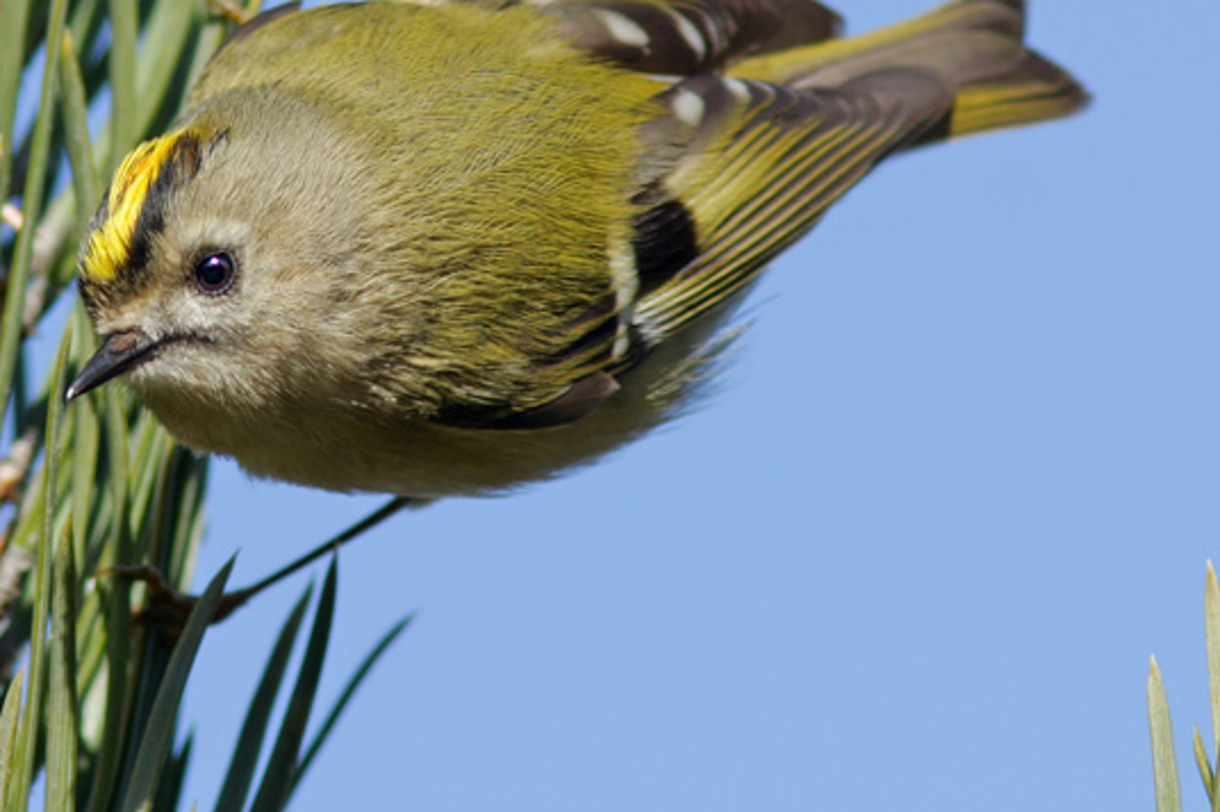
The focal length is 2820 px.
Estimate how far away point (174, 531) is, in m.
0.172
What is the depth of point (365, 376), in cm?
21.7
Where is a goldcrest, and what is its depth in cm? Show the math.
Location: (506, 210)
Opposite edges: (69, 387), (1045, 60)
Size in pixels = sqrt((1045 - 69)**2 + (387 - 60)**2) = 1029 px
Physical size ~ 8.3 cm
Distance = focal length * physical size / size in pixels = 2820 * 8.3 / 1029 = 22.7 cm
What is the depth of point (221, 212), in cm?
21.2
